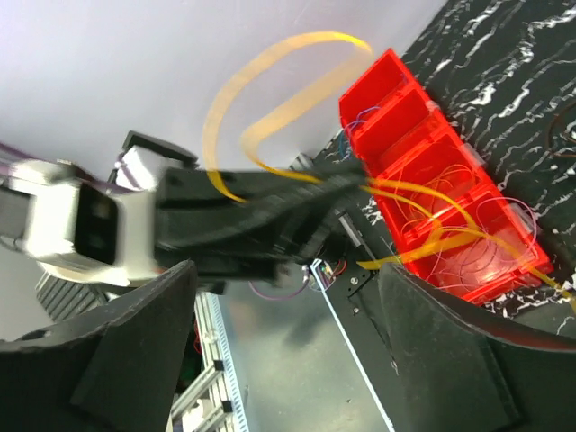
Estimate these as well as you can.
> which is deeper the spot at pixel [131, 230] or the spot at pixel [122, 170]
spot at pixel [122, 170]
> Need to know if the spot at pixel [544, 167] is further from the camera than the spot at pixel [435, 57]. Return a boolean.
false
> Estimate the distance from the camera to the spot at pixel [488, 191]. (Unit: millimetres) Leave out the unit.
455
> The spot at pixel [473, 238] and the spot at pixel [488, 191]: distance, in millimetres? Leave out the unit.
97
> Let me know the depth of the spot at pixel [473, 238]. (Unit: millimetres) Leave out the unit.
524
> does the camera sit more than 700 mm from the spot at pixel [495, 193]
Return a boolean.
false
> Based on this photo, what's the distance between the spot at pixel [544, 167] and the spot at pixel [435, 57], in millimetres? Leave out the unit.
324
